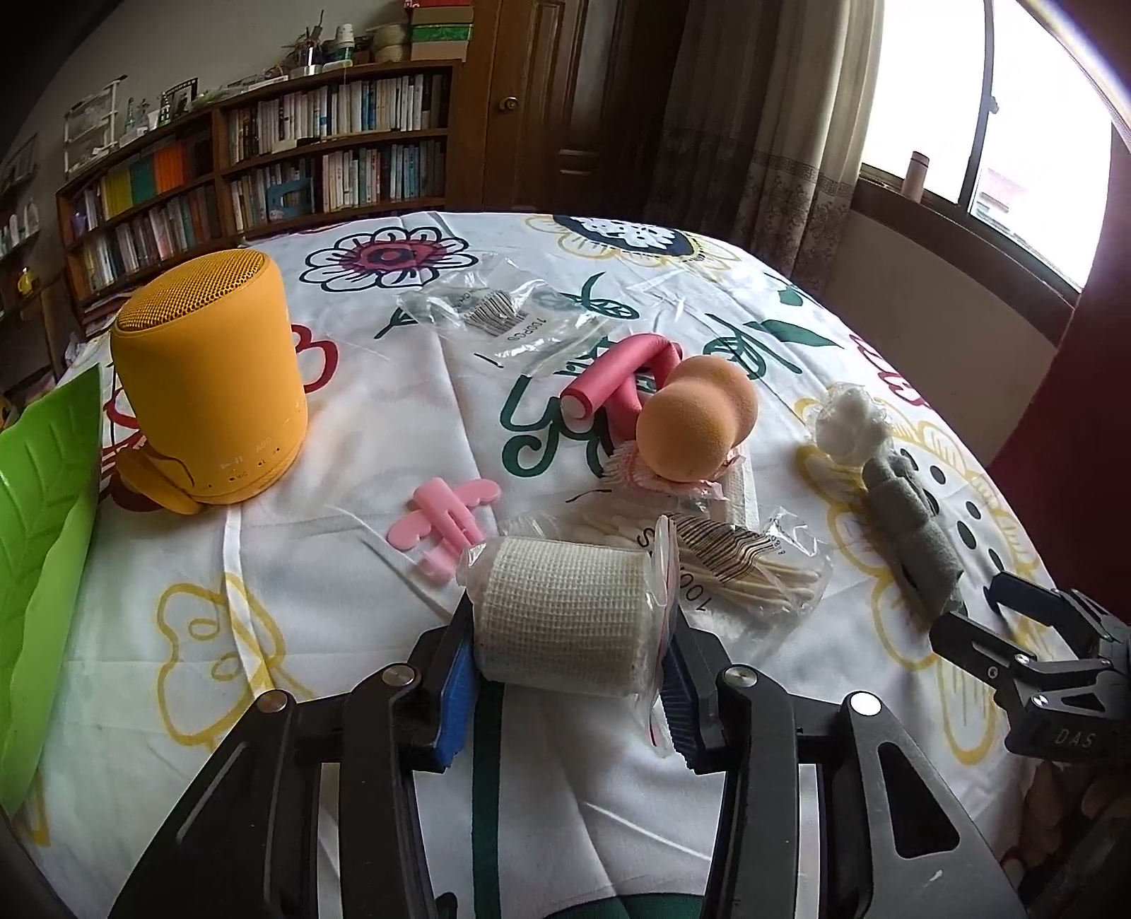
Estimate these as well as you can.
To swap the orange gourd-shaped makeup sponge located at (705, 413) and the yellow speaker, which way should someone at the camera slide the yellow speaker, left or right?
right
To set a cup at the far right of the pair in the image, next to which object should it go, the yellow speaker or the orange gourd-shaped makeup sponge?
the orange gourd-shaped makeup sponge
